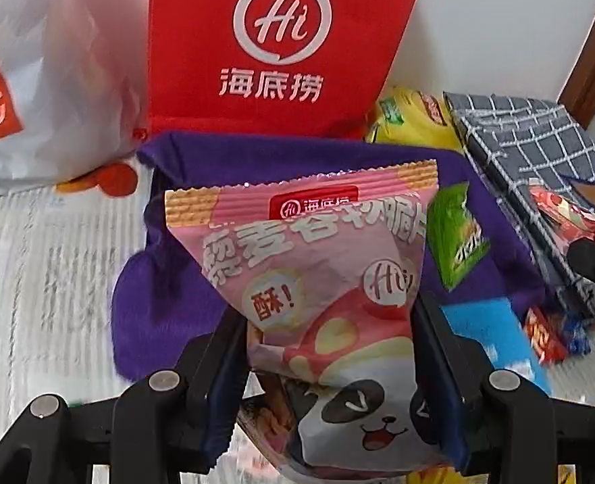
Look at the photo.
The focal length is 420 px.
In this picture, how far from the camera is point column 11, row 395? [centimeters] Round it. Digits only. 22
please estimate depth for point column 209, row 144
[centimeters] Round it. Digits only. 38
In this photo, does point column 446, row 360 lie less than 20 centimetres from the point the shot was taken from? yes
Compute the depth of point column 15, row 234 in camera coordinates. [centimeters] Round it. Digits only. 30
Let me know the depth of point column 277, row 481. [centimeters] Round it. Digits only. 23
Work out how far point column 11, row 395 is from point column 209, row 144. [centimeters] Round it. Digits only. 28
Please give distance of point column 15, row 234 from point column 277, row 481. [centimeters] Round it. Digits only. 28
